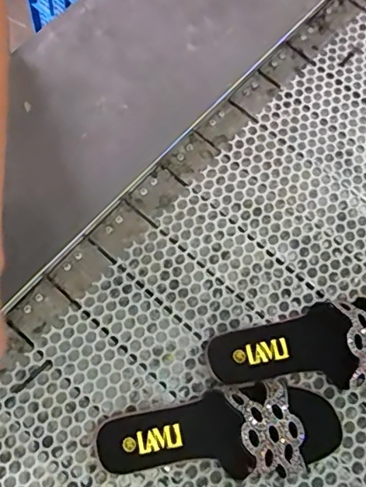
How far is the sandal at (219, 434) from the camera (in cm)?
53.8
